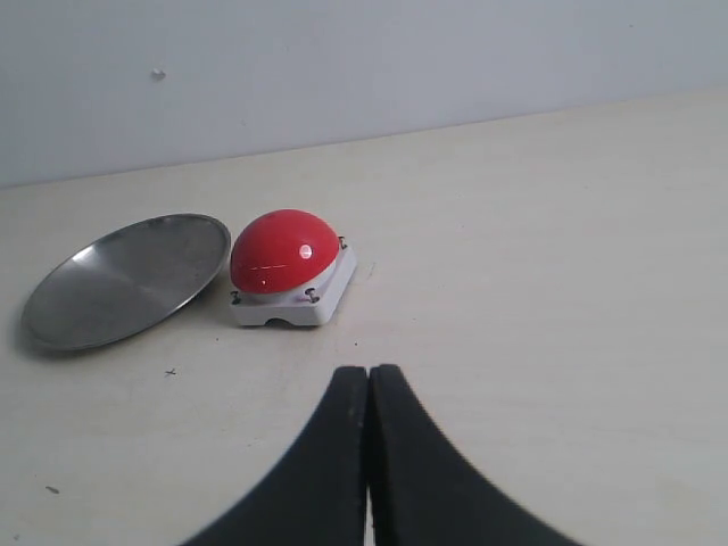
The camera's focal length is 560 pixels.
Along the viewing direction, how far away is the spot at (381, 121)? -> 28.1 inches
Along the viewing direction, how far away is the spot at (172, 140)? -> 31.5 inches
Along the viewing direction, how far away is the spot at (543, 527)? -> 2.5 inches
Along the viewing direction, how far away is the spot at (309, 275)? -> 17.0 inches
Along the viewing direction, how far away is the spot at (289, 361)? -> 16.6 inches
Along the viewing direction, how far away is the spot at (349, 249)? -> 19.1 inches
